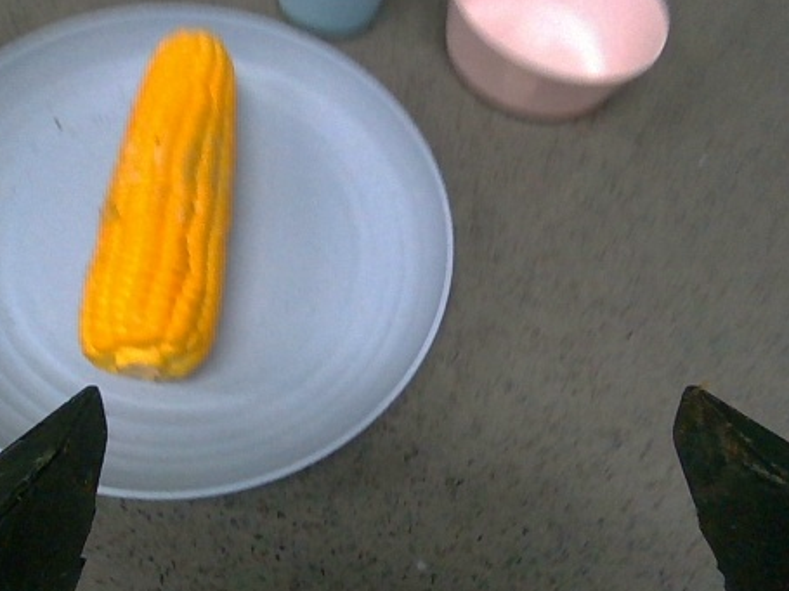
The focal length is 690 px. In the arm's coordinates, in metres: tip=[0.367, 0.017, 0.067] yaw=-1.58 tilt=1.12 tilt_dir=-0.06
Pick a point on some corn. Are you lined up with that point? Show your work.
Corn: at (156, 267)
Going straight down, the gripper lands at: (280, 584)
Gap right in the picture ~ -0.052 m
Gap up in the picture ~ 0.092 m
Picture right, in the arm's axes = (cos(yaw), sin(yaw)) = (cos(-1.58), sin(-1.58)) = (-0.009, -1.000)
Picture up, in the arm's axes = (-sin(yaw), cos(yaw)) = (1.000, -0.009)
Move = gap right * picture right + gap up * picture up = -0.052 * (-0.009, -1.000) + 0.092 * (1.000, -0.009) = (0.092, 0.051) m
Target = tip + move = (0.367, 0.017) + (0.092, 0.051) = (0.459, 0.068) m
Length of the move = sqrt(0.092**2 + 0.051**2) = 0.105 m
Lined up (within 0.02 m)? 0.105 >= 0.02, so no
